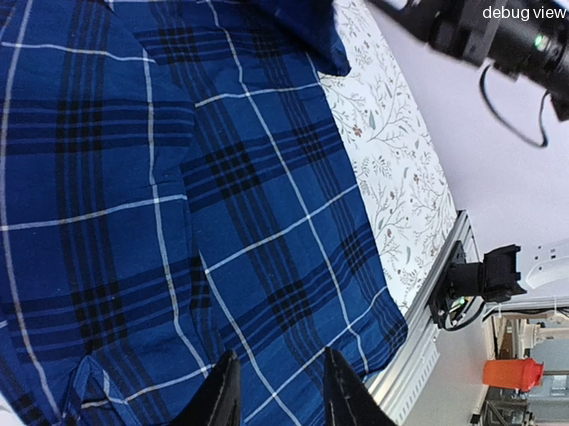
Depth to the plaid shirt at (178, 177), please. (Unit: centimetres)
20.7 centimeters.
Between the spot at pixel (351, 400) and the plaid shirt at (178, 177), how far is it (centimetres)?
18.4 centimeters.
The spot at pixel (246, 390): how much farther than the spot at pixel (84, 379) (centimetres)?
7.3 centimeters.
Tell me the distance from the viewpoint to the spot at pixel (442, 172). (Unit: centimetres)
56.2 centimeters.
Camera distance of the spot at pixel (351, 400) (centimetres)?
6.2 centimeters.
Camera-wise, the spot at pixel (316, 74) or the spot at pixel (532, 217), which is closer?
The spot at pixel (316, 74).
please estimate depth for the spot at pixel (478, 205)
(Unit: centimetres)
60.3 centimeters.
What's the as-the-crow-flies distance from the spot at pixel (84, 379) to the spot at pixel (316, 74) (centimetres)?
36.7 centimeters.
